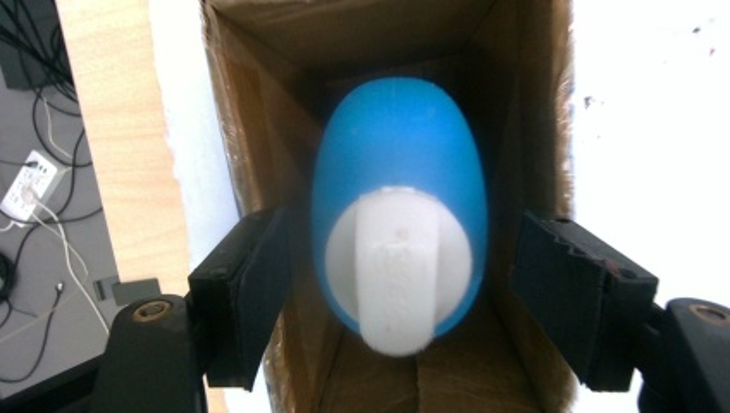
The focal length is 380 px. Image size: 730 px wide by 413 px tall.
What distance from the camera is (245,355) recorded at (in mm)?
70

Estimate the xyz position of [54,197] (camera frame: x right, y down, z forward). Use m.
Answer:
(-0.892, -0.029, 1.062)

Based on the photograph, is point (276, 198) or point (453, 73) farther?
point (453, 73)

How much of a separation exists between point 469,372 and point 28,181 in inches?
53.59

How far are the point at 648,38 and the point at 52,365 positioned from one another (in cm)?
160.7

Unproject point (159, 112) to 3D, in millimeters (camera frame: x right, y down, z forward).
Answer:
(-168, -77, 304)

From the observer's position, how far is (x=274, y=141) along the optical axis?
139 millimetres

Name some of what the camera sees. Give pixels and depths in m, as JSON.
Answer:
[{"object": "white cap", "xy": [396, 233], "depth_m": 0.076}]

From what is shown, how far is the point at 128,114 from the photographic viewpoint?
0.307 m

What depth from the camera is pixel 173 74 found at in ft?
0.920

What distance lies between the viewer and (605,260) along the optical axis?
0.227 feet

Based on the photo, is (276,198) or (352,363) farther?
(352,363)

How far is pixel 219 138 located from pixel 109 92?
0.369ft

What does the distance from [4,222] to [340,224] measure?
4.787 ft

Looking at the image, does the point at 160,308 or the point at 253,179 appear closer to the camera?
the point at 160,308

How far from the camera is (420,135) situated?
10.3cm

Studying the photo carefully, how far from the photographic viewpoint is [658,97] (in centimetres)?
24.7

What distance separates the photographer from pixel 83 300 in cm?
110.9
